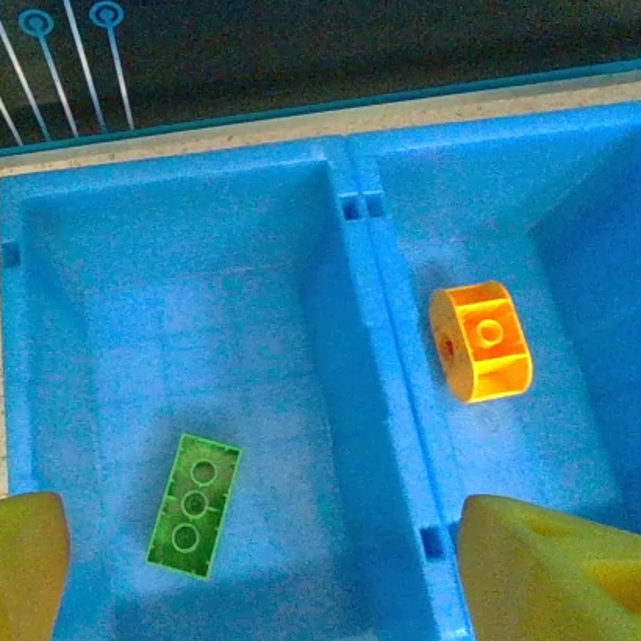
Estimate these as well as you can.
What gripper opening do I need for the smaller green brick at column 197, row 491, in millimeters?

32 millimeters.

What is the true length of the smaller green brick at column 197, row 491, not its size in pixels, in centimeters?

6.4 centimeters.

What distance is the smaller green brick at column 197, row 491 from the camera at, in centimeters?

30.2 centimeters.

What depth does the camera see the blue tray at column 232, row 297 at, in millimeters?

352 millimeters.

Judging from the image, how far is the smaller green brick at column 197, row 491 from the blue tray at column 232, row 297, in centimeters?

11.0 centimeters.

